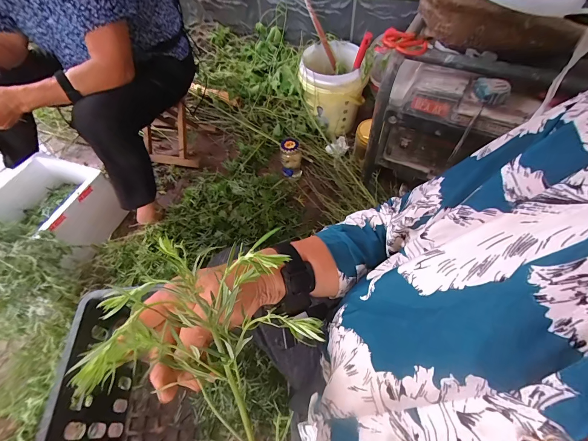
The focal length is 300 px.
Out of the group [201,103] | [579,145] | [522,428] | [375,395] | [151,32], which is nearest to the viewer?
[522,428]

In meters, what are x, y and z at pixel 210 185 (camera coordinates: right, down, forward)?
(-0.305, -0.128, 1.110)

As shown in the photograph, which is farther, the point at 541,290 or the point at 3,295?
the point at 3,295

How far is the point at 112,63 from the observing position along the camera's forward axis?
2.352 ft

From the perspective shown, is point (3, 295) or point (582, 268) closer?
point (582, 268)

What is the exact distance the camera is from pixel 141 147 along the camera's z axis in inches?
32.40

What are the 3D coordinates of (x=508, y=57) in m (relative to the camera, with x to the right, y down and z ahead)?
(0.498, -0.377, 0.701)

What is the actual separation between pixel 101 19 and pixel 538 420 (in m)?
0.928

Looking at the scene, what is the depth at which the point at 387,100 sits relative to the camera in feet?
2.593

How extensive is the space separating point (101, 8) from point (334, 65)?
85.4cm

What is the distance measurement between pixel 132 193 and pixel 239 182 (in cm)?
34.5

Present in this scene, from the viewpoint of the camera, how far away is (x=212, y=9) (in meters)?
1.330

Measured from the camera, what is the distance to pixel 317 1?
4.048ft

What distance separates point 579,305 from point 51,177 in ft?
4.416

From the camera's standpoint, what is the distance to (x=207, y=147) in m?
1.292

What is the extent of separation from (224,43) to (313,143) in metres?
0.659

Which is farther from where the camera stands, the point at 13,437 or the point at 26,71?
the point at 26,71

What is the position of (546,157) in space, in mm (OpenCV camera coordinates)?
(162, -40, 194)

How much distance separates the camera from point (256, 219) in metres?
1.021

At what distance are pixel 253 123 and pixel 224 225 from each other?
53.5 centimetres

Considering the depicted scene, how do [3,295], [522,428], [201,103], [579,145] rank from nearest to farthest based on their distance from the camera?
[522,428]
[579,145]
[3,295]
[201,103]

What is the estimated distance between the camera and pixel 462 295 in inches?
8.23

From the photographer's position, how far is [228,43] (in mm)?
1398
